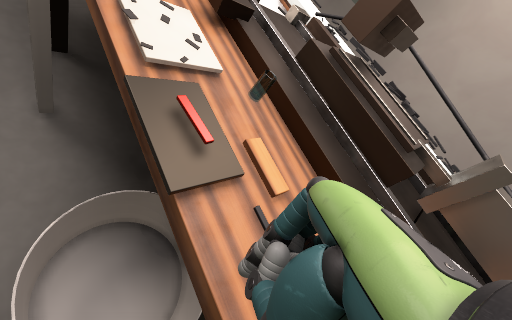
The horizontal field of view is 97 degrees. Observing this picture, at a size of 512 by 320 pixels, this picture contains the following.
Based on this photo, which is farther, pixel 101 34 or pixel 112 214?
pixel 112 214

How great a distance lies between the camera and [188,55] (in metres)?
0.501

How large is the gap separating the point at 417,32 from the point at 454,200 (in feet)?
7.070

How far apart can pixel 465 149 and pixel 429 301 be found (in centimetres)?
251.5

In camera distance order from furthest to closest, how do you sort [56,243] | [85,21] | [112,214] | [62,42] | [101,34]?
[85,21]
[62,42]
[112,214]
[56,243]
[101,34]

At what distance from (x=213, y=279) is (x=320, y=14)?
1169 mm

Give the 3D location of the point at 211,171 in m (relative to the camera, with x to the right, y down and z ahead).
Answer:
(-0.072, 0.019, 0.372)

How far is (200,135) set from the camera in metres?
0.374

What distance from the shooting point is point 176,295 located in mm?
923

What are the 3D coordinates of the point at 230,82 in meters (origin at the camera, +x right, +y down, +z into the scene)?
(-0.064, -0.195, 0.576)

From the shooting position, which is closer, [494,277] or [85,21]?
[494,277]

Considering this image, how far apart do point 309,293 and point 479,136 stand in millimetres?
2506

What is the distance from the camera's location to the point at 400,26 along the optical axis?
574mm

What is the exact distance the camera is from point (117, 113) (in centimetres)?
121.5

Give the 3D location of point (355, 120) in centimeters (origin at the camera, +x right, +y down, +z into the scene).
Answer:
(26.3, -10.4, 60.5)

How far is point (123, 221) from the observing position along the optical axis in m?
0.953

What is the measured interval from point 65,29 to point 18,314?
1.238 m

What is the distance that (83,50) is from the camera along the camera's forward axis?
1.305 metres

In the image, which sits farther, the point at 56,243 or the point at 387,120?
the point at 56,243

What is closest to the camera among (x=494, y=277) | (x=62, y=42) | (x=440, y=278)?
(x=440, y=278)

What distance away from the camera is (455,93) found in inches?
74.99

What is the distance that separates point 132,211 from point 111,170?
28.3cm

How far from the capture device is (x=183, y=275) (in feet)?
3.140
